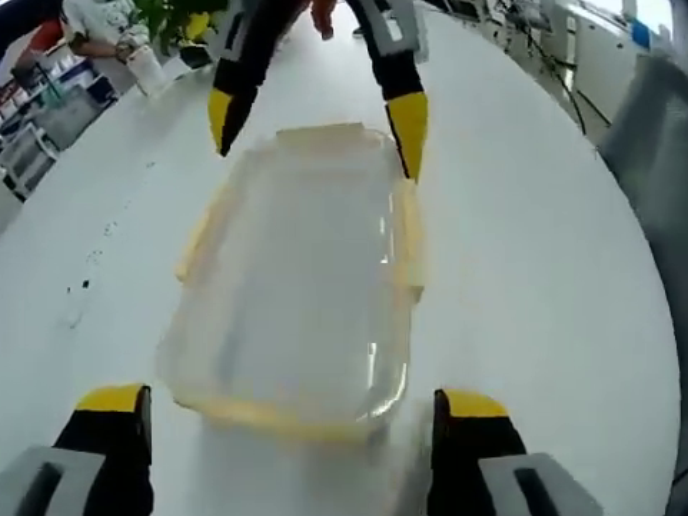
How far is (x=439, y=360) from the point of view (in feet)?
0.550

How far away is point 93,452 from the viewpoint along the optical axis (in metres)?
0.043

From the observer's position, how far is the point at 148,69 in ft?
1.878

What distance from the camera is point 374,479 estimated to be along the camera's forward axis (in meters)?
0.131

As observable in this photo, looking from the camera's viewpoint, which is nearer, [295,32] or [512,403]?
[512,403]

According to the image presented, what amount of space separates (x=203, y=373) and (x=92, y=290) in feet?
0.603

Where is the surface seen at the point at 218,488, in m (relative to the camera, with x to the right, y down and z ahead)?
(-0.067, 0.139, 0.130)

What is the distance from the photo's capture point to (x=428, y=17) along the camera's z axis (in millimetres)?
658

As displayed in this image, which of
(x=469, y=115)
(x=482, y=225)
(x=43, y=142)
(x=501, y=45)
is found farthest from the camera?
(x=501, y=45)

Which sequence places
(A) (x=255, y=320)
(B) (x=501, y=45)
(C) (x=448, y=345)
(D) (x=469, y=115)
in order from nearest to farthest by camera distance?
(C) (x=448, y=345) < (A) (x=255, y=320) < (D) (x=469, y=115) < (B) (x=501, y=45)

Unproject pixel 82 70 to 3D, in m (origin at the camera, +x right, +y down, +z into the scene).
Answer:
(-3.893, -2.979, 2.656)

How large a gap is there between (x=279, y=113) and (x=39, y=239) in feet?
1.541

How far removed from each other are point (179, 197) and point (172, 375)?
0.204 meters

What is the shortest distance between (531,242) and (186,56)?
33.65 inches

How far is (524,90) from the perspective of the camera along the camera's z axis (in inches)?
13.50

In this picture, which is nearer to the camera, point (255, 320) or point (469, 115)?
point (255, 320)

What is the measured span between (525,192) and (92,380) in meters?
0.410

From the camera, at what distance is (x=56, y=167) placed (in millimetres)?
525

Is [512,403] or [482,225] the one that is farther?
[482,225]

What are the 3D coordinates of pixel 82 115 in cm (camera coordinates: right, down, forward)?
(-211.6, -121.8, 159.5)

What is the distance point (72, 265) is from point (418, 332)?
38.8cm

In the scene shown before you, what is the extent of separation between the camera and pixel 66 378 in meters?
0.173

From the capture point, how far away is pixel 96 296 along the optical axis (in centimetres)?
22.7
